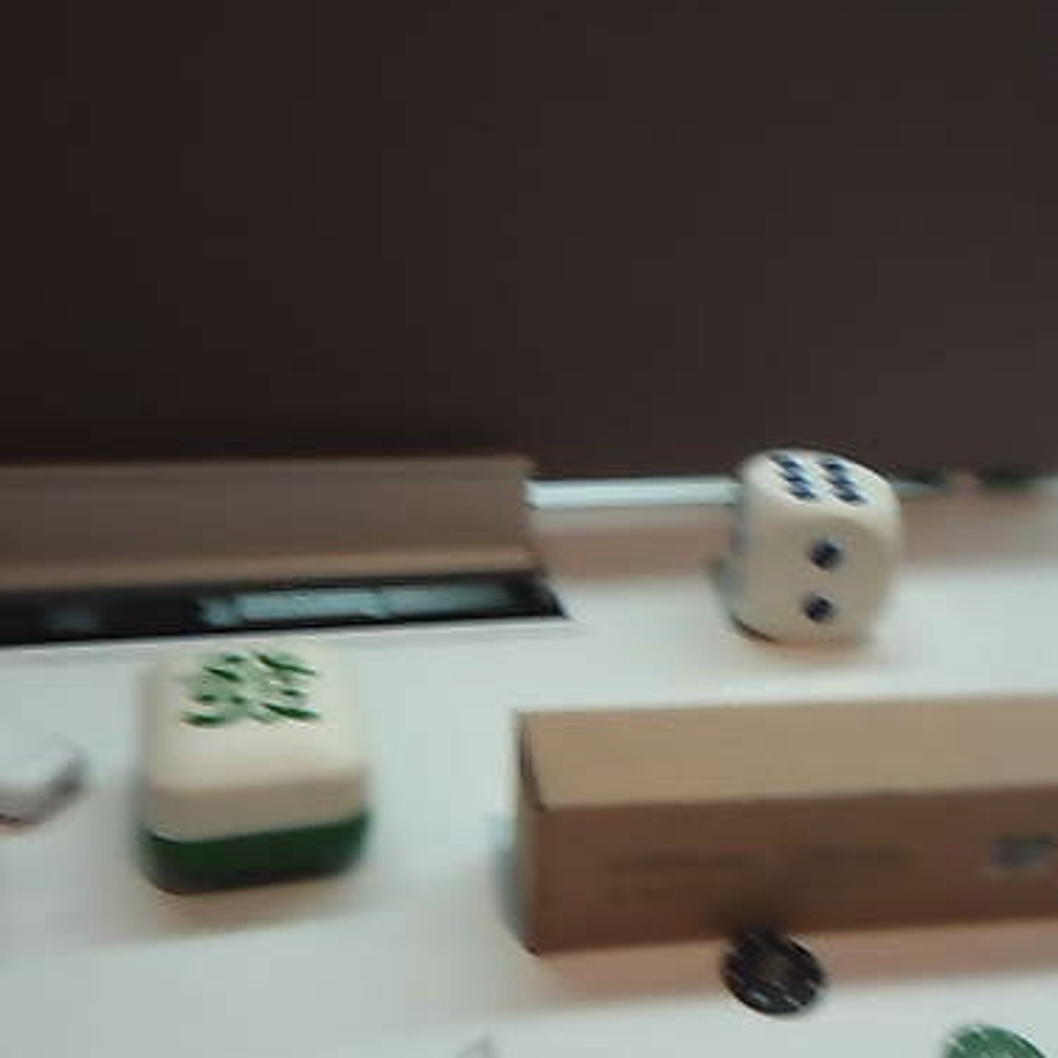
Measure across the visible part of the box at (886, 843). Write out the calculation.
Real size ~ 8.9 cm
Endpoints: (882, 701), (889, 923)
Size in the image = sqrt((889 - 882)**2 + (923 - 701)**2) = 222 px
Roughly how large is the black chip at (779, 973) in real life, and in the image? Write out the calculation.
Real size ~ 3.8 cm
Endpoints: (724, 973), (823, 973)
Size in the image = 823 - 724 = 99 px
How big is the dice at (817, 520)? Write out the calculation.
Real size ~ 10.5 cm
Endpoints: (797, 640), (829, 454)
Size in the image = sqrt((829 - 797)**2 + (640 - 454)**2) = 189 px
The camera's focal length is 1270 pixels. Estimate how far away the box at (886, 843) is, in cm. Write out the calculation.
Depth = focal length * real size / size in the image = 1270 * 8.9 / 222 = 50.9 cm
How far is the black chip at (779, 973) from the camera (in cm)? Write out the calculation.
Depth = focal length * real size / size in the image = 1270 * 3.8 / 99 = 48.7 cm
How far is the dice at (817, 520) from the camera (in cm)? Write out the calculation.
Depth = focal length * real size / size in the image = 1270 * 10.5 / 189 = 70.6 cm
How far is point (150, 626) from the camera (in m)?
0.661
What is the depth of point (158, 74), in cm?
62.1
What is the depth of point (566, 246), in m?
0.721
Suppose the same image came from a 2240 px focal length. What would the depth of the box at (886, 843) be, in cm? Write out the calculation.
Depth = focal length * real size / size in the image = 2240 * 8.9 / 222 = 89.8 cm
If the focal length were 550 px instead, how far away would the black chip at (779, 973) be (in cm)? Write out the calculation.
Depth = focal length * real size / size in the image = 550 * 3.8 / 99 = 21.1 cm
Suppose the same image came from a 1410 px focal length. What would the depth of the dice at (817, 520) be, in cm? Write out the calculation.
Depth = focal length * real size / size in the image = 1410 * 10.5 / 189 = 78.3 cm
